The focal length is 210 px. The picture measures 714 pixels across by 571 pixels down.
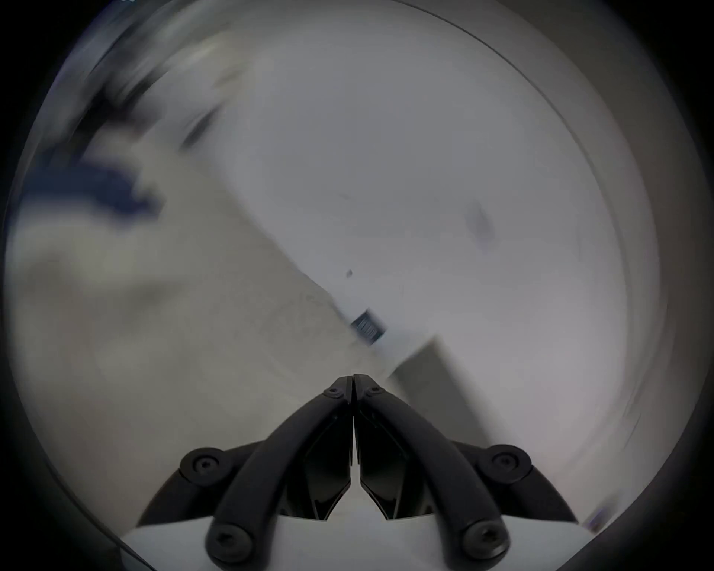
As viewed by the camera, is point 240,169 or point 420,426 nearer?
point 420,426

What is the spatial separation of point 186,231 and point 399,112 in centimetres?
130.5

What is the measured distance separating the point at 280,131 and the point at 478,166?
1259mm

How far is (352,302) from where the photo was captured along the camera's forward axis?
121.1 cm

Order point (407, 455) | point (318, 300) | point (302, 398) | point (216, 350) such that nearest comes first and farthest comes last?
point (407, 455)
point (216, 350)
point (302, 398)
point (318, 300)

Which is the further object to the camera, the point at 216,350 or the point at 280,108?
the point at 280,108

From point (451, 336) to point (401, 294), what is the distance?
0.447 m

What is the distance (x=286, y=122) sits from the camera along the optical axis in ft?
3.338

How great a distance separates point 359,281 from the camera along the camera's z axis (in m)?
1.193

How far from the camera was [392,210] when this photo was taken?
1127 mm

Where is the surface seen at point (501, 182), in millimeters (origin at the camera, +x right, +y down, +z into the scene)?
(950, -684, 1071)

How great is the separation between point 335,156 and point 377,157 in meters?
0.240

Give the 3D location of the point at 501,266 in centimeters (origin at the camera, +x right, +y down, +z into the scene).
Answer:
(94.4, -12.7, 117.3)

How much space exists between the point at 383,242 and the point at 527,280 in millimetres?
1081

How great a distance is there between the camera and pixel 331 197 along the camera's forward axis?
3.651ft

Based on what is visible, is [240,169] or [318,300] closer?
[318,300]

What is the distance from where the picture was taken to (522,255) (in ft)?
3.795

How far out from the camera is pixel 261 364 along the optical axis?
0.390 meters

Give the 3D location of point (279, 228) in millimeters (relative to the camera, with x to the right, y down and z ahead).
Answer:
(-446, -334, 1135)

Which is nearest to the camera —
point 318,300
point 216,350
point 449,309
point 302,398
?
point 216,350

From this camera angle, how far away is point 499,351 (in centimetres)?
127.2

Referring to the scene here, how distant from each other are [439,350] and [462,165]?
1.090m

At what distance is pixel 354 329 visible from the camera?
3.460 feet
